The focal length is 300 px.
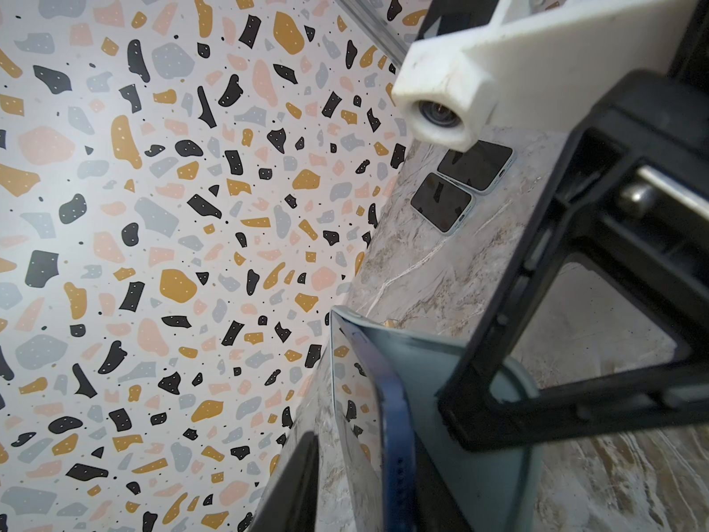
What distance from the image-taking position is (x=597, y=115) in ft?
0.221

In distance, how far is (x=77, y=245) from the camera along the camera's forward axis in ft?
1.638

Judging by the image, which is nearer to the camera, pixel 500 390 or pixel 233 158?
pixel 500 390

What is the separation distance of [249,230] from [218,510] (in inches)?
23.27

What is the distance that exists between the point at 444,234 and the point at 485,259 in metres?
0.098

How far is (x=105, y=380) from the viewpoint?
533mm

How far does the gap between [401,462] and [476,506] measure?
3.5 cm

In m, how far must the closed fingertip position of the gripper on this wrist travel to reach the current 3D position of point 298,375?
0.654

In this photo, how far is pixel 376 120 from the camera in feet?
2.324

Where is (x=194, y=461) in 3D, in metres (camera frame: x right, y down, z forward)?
(-0.339, 0.387, 0.618)

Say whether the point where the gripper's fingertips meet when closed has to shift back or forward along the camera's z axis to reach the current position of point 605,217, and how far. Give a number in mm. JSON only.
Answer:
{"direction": "back", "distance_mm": 22}

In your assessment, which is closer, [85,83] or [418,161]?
[85,83]

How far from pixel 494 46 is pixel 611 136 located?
0.159 feet

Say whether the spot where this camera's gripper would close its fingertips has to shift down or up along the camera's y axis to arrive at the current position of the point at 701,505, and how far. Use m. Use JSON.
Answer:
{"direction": "down", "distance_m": 0.100}

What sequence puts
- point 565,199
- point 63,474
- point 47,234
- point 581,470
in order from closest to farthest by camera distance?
point 565,199 < point 581,470 < point 47,234 < point 63,474

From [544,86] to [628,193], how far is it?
0.052 metres

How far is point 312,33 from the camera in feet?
2.038

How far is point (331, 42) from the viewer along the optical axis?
64.0 centimetres

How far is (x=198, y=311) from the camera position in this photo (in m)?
0.591

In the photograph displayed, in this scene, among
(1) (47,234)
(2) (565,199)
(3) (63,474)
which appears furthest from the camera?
(3) (63,474)

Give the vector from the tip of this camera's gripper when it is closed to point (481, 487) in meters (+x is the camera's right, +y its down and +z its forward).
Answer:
(0.035, 0.003, -0.011)

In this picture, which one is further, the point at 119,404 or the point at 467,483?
the point at 119,404

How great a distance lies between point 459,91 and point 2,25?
2.222 feet

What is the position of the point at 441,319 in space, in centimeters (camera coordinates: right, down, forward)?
(13.2, 7.7, 44.5)

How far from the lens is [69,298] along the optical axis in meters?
0.501

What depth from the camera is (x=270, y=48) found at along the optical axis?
1.936 feet

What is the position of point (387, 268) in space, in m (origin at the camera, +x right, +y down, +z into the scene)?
(0.068, 0.008, 0.606)
